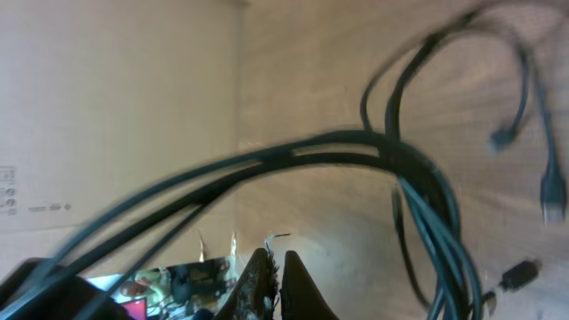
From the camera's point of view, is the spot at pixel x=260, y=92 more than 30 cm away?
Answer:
yes
